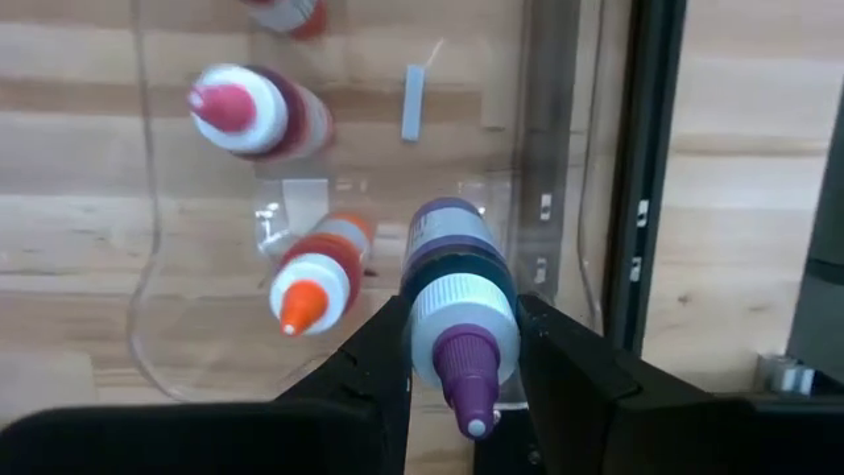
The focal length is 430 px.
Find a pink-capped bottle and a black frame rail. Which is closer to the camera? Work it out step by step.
Pink-capped bottle: at (251, 112), depth ≈ 13.8 cm
Black frame rail: at (653, 173), depth ≈ 23.6 cm
Compare the depths: 13.8 < 23.6
Closer to the camera: pink-capped bottle
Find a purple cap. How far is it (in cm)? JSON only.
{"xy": [468, 362], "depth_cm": 8.4}
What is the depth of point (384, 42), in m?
0.230
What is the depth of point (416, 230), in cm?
15.1
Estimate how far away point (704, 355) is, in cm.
28.2
